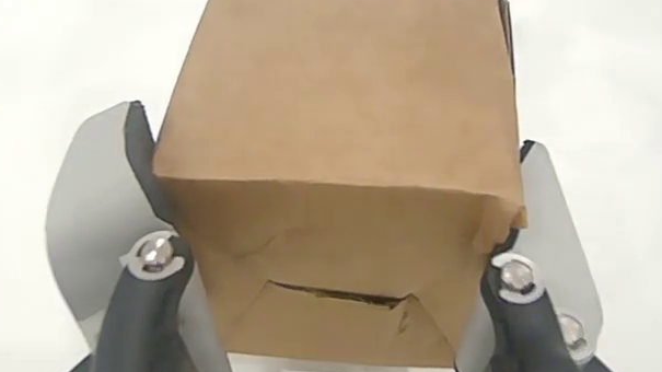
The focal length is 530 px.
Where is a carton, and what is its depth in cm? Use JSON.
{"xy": [338, 99], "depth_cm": 11.5}
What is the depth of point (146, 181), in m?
0.10
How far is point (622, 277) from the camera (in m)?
0.21
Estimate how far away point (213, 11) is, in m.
0.14
